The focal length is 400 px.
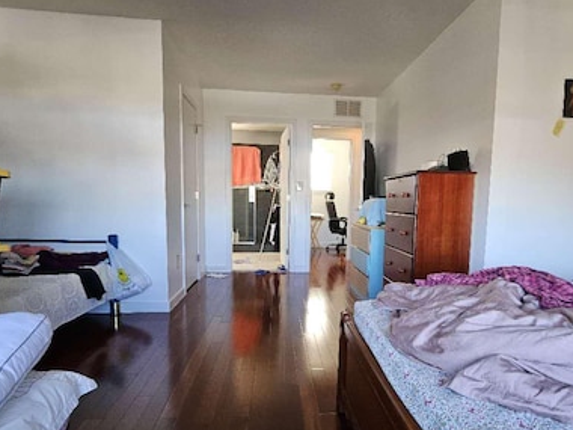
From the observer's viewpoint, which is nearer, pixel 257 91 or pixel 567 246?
pixel 567 246

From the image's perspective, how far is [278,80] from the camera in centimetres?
502

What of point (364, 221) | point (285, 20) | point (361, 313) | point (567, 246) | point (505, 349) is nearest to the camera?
point (505, 349)

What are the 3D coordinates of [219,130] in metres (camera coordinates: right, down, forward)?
(-0.84, -1.07, 5.46)

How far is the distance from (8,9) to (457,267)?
397cm

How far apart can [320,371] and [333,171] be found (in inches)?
273

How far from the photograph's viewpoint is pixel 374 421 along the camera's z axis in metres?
1.27

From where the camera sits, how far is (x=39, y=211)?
3.55 m

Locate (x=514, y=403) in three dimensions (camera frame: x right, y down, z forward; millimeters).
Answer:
(510, 421, 821)

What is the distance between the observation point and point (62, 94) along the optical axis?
3542 mm

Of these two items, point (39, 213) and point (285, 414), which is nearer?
point (285, 414)

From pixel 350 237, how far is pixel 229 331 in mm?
2430

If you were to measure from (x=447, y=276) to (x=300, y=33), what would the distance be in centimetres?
263

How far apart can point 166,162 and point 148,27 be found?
1065 millimetres

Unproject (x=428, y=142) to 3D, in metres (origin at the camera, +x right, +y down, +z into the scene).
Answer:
(1.34, -0.66, 3.71)

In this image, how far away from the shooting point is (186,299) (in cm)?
415

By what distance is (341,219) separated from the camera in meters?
7.72

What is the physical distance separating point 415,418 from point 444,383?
0.12 metres

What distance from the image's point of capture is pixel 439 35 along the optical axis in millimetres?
3518

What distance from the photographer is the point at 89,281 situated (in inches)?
115

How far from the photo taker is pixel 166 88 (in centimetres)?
371

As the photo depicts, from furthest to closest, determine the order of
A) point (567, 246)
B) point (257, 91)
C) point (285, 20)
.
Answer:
point (257, 91), point (285, 20), point (567, 246)

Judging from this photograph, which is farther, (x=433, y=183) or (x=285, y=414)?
(x=433, y=183)
